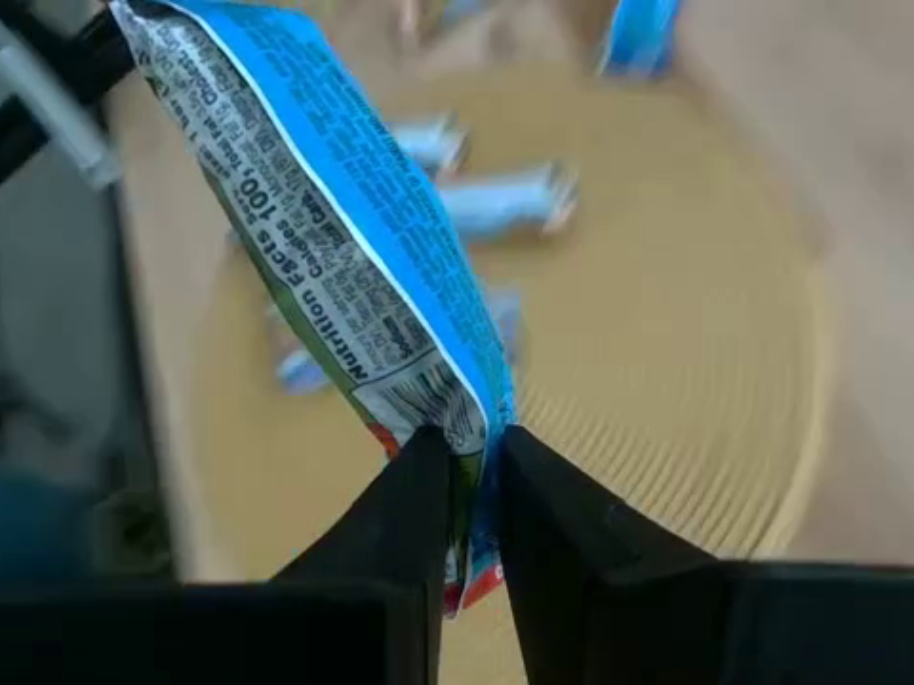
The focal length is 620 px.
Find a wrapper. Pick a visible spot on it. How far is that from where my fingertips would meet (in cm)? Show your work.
Where the fingertips would meet: pixel (467, 447), depth ≈ 10.9 cm
Wrapper: pixel (313, 210), depth ≈ 9.5 cm
Forward = object depth − fingertip depth = 9.5 − 10.9 = -1.4 cm
Right of the fingertips ≈ -2.5 cm
Down from the fingertips ≈ -3.9 cm
Straight-line distance = √(forward² + right² + down²) = √((-1.4)² + (-2.5)² + (-3.9)²) = 4.8 cm
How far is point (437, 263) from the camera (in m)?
0.100
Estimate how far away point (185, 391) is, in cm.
43.2
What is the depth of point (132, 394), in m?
0.458
